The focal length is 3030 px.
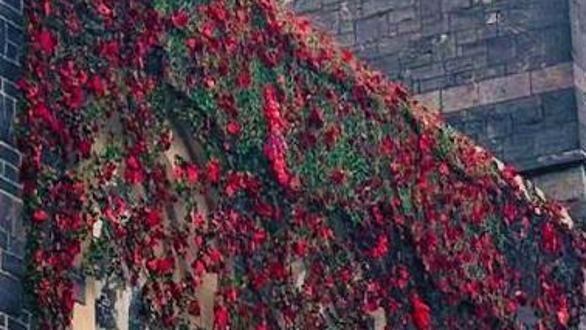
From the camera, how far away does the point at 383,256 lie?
2573 cm

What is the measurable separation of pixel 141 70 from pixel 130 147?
672 mm

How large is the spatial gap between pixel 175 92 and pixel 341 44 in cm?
848

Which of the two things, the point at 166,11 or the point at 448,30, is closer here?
the point at 166,11

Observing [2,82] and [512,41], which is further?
[512,41]

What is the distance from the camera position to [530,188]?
2870 cm

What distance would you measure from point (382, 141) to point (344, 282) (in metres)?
1.61

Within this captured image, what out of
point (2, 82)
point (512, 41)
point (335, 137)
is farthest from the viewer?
point (512, 41)

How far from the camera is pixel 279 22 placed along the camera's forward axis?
24299 mm

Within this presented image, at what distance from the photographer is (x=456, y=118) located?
1192 inches

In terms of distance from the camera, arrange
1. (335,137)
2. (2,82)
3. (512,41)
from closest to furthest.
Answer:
(2,82), (335,137), (512,41)

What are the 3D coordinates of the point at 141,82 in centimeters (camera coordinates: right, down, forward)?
(-110, -60, 2213)

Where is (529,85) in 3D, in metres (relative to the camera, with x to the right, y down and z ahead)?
(2.35, -0.79, 30.16)

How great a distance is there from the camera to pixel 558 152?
2976 centimetres

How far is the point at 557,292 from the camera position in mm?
28514

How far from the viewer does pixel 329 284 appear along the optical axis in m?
24.6

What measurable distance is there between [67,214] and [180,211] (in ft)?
6.63

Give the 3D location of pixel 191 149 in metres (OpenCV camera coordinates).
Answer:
(-0.77, -0.12, 23.03)

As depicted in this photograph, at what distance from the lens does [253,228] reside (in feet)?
77.0

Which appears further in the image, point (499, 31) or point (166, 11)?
point (499, 31)

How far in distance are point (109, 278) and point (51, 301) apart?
0.92 metres

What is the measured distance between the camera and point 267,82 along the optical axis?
2415 cm

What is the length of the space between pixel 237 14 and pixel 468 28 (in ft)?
23.8
